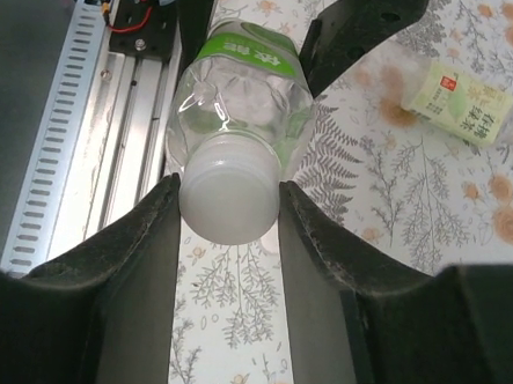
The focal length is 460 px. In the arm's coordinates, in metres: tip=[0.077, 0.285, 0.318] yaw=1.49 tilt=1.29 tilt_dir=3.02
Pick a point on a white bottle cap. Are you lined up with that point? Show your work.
White bottle cap: at (227, 193)
Where the gripper would land if it went straight down: (230, 189)
Error right in the image ≈ -0.003 m
Error up in the image ≈ -0.004 m
Image right, in the arm's axes = (cos(yaw), sin(yaw)) = (cos(1.49), sin(1.49)) = (0.081, 0.997)
Image up, in the arm's axes = (-sin(yaw), cos(yaw)) = (-0.997, 0.081)
Move = error right * image right + error up * image up = -0.003 * (0.081, 0.997) + (-0.004) * (-0.997, 0.081) = (0.004, -0.003) m
Target = tip + move = (0.077, 0.285) + (0.004, -0.003) = (0.081, 0.282) m
Distance to move = sqrt(0.004^2 + (-0.003)^2) = 0.005 m
Lined up (within 0.02 m)? 0.005 < 0.02, so yes
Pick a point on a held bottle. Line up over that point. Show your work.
Held bottle: at (236, 106)
Where the gripper would land if it went straight down: (230, 189)
Error right in the image ≈ 0.002 m
Error up in the image ≈ 0.034 m
Image right, in the arm's axes = (cos(yaw), sin(yaw)) = (cos(1.49), sin(1.49)) = (0.081, 0.997)
Image up, in the arm's axes = (-sin(yaw), cos(yaw)) = (-0.997, 0.081)
Move = error right * image right + error up * image up = 0.002 * (0.081, 0.997) + 0.034 * (-0.997, 0.081) = (-0.034, 0.005) m
Target = tip + move = (0.077, 0.285) + (-0.034, 0.005) = (0.043, 0.290) m
Distance to move = sqrt((-0.034)^2 + 0.005^2) = 0.034 m
Lined up already (within 0.02 m)? 0.034 >= 0.02, so no
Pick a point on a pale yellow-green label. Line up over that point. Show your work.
Pale yellow-green label: at (460, 100)
Where the gripper would land if it went straight down: (230, 189)
Error right in the image ≈ 0.278 m
Error up in the image ≈ 0.186 m
Image right, in the arm's axes = (cos(yaw), sin(yaw)) = (cos(1.49), sin(1.49)) = (0.081, 0.997)
Image up, in the arm's axes = (-sin(yaw), cos(yaw)) = (-0.997, 0.081)
Move = error right * image right + error up * image up = 0.278 * (0.081, 0.997) + 0.186 * (-0.997, 0.081) = (-0.163, 0.292) m
Target = tip + move = (0.077, 0.285) + (-0.163, 0.292) = (-0.086, 0.577) m
Distance to move = sqrt((-0.163)^2 + 0.292^2) = 0.334 m
Lined up already (within 0.02 m)? 0.334 >= 0.02, so no
